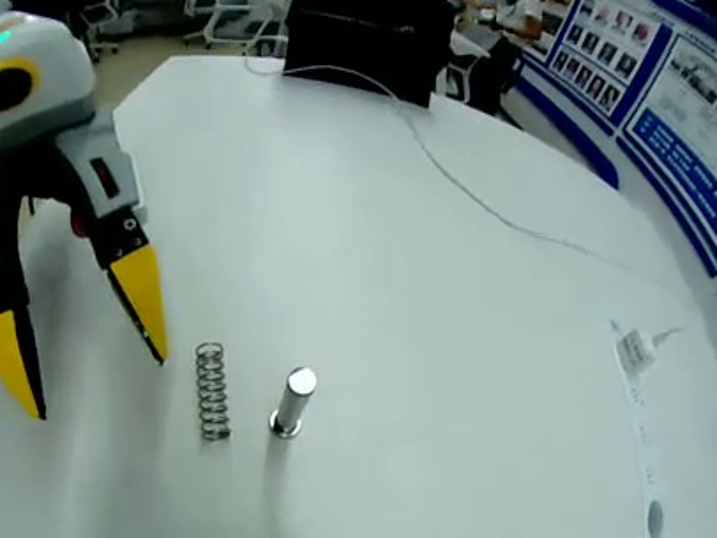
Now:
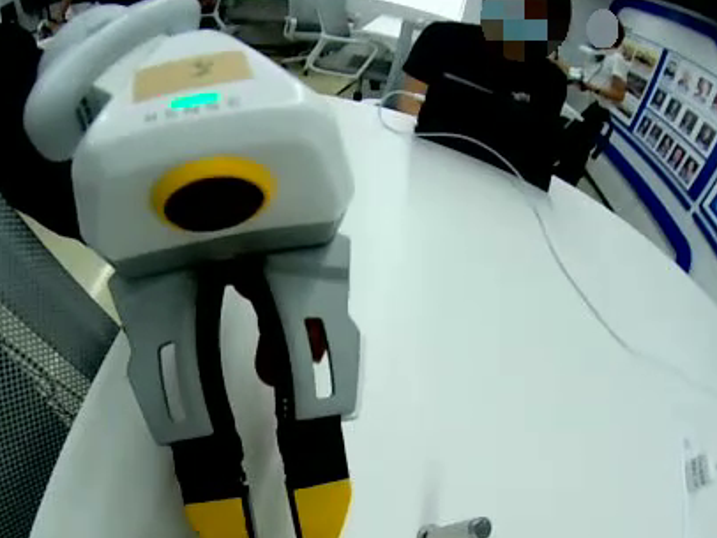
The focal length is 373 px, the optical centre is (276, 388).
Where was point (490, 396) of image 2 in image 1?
[345, 279]
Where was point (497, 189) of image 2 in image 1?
[369, 109]
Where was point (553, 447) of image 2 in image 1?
[432, 323]
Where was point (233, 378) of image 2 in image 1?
[80, 302]
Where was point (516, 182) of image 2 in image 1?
[390, 101]
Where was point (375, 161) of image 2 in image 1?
[235, 102]
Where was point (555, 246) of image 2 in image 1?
[431, 149]
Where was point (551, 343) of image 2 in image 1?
[422, 229]
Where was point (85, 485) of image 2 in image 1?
out of view
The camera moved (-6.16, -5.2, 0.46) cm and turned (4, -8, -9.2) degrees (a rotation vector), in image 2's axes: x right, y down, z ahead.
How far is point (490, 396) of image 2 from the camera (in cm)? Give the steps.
Same point in image 1: (345, 279)
Lens distortion: too large to triangulate
Depth ≈ 23.6 cm
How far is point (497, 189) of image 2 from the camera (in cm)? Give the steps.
Same point in image 1: (369, 109)
Lens distortion: too large to triangulate
Depth ≈ 37.4 cm
